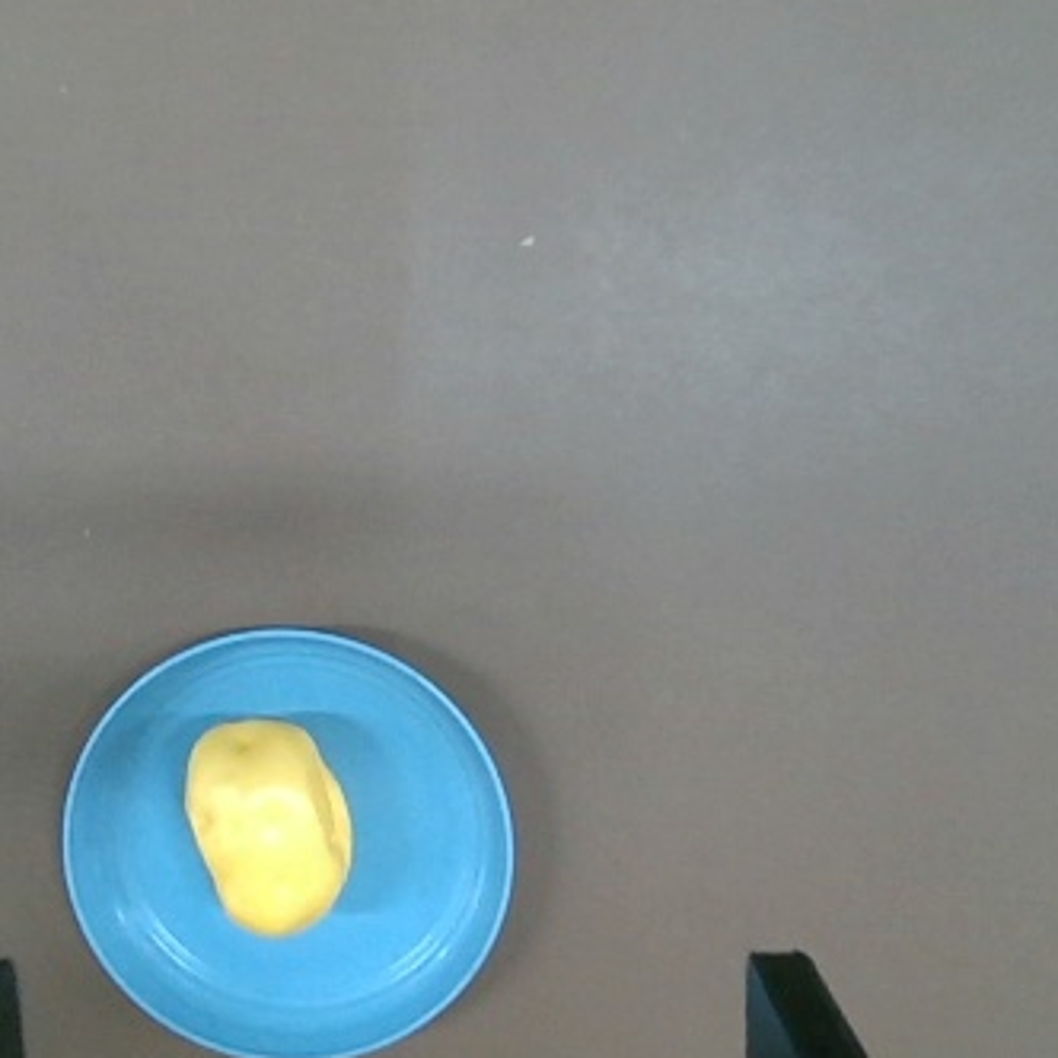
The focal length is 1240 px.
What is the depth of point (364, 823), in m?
0.553
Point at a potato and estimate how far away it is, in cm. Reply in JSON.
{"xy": [269, 826], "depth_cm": 50.2}
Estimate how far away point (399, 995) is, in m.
0.553
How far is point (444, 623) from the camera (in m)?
0.546
